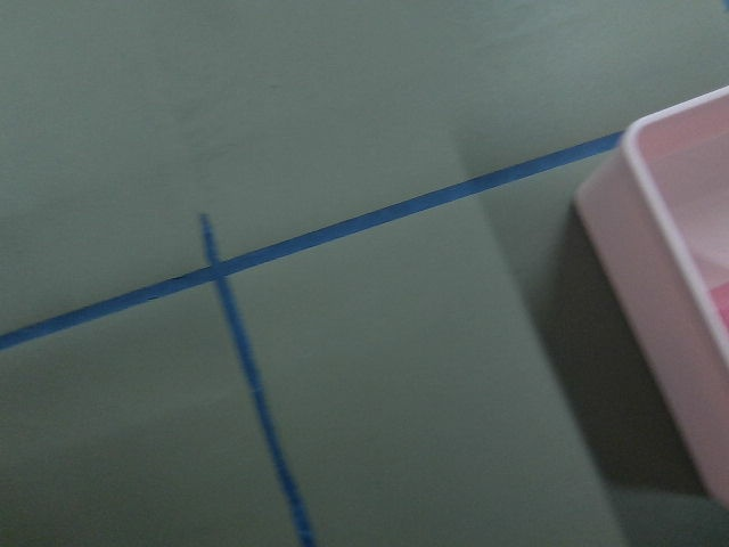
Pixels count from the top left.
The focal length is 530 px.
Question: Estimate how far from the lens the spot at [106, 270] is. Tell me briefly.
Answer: 14.3 inches from the camera.

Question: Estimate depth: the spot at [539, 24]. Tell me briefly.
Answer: Roughly 14.5 inches from the viewpoint.

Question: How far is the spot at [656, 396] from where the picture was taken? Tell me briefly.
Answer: About 13.6 inches from the camera.

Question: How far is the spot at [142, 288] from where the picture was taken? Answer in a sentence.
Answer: The spot at [142, 288] sits about 14.2 inches away.

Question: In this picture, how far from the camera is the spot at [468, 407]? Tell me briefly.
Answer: 13.7 inches, roughly.

